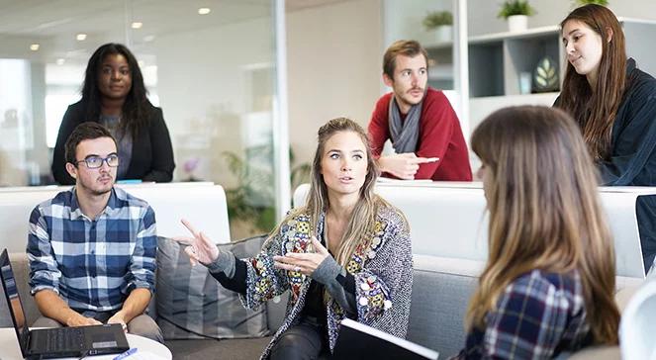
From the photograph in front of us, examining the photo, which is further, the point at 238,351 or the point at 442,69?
the point at 442,69

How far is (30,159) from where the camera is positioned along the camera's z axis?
488 cm

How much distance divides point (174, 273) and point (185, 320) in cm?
18

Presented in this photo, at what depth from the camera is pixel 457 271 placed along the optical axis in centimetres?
271

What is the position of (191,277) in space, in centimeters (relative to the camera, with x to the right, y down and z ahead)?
(-50, 36, 337)

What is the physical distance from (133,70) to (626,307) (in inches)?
133

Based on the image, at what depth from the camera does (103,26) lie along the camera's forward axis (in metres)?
5.07

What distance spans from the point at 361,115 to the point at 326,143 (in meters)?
4.99

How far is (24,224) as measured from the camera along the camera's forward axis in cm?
347

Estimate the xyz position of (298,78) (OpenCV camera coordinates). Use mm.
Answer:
(-280, -958, 8664)

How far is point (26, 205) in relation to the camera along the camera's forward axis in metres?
3.47

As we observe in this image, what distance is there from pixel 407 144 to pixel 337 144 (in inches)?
35.5

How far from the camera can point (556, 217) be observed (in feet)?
5.09

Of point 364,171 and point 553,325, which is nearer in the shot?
point 553,325

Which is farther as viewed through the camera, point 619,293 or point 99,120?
point 99,120

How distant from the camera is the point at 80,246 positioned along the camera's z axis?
3191 millimetres

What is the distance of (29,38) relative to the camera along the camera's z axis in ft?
15.9

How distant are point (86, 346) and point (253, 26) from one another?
137 inches

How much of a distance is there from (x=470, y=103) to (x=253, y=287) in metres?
4.09

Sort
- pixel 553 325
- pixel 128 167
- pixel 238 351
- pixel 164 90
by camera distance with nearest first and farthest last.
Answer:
pixel 553 325, pixel 238 351, pixel 128 167, pixel 164 90

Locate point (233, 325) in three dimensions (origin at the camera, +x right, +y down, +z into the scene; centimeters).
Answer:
(-35, 54, 337)

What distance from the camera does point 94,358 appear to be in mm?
2398

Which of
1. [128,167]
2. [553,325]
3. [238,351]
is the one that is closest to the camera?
[553,325]
